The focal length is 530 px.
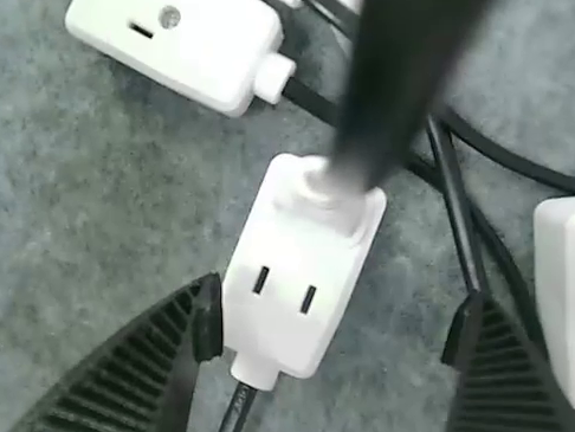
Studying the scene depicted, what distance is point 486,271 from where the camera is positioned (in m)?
0.144

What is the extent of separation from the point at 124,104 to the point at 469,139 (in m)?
0.094

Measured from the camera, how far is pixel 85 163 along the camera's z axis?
0.490ft

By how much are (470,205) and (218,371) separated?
0.266ft

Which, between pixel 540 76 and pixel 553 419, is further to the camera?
pixel 540 76

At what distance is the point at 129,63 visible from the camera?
5.22 inches

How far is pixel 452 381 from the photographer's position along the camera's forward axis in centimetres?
14.4

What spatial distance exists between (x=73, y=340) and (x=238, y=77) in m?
0.085

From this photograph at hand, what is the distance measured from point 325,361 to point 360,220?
0.043 m

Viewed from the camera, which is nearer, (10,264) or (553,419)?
(553,419)

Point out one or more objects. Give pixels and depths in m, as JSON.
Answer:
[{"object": "white outlet socket", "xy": [289, 279], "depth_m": 0.129}]

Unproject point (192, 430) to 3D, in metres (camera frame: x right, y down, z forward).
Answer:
(-0.026, 0.058, 0.146)

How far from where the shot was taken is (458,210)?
0.139m

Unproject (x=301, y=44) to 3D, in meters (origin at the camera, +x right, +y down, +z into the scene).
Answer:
(0.004, -0.048, 0.148)

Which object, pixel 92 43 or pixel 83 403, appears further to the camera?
pixel 92 43

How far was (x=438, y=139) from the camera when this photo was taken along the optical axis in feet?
0.456

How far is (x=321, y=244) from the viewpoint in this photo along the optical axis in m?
0.128

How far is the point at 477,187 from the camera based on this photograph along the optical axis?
0.145m
